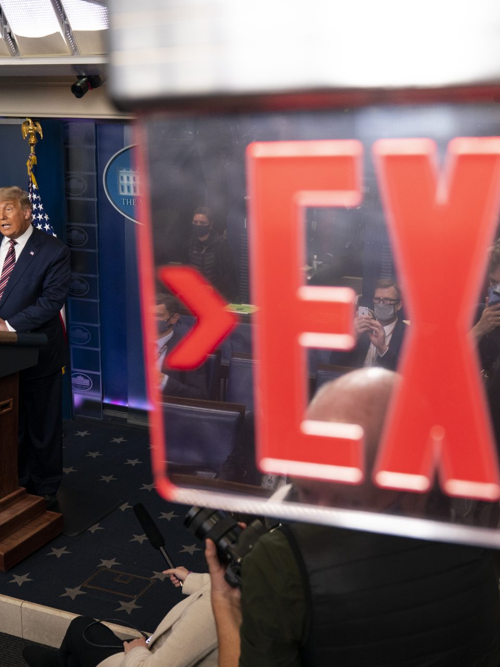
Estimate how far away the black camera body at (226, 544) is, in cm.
128.8
